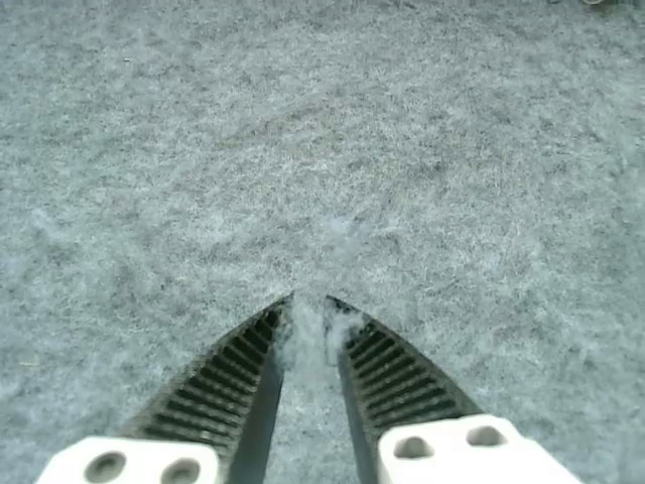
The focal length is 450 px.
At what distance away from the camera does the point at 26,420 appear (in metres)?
0.150

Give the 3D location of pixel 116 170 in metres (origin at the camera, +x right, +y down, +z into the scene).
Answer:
(-0.084, -0.028, 0.185)

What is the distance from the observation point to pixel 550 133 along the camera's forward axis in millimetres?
208

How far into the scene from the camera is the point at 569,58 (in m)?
0.225

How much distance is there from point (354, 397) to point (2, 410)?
126 mm

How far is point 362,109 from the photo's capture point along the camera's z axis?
0.205 m

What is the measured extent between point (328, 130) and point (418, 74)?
5.5cm

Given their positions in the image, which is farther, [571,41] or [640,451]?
[571,41]

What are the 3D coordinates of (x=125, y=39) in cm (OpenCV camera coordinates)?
(-9.1, -9.2, 21.0)

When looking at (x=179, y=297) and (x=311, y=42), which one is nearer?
(x=179, y=297)

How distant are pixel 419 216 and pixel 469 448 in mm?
122

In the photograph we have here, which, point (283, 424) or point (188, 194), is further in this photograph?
point (188, 194)

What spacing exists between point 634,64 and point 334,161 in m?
0.164

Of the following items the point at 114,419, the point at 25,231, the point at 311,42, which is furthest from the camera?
the point at 311,42

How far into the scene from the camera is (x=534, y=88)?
217 millimetres

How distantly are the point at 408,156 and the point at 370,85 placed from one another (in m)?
0.041

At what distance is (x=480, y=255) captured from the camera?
0.602 feet

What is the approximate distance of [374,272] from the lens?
17.7 cm

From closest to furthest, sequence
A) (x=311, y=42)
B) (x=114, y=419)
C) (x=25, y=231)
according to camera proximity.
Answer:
(x=114, y=419) → (x=25, y=231) → (x=311, y=42)

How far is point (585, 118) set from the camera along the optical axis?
0.698 feet

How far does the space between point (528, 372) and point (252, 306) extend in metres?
0.104

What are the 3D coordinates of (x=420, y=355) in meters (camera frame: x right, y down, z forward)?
(0.023, 0.026, 0.105)

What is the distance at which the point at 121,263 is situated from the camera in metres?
0.171
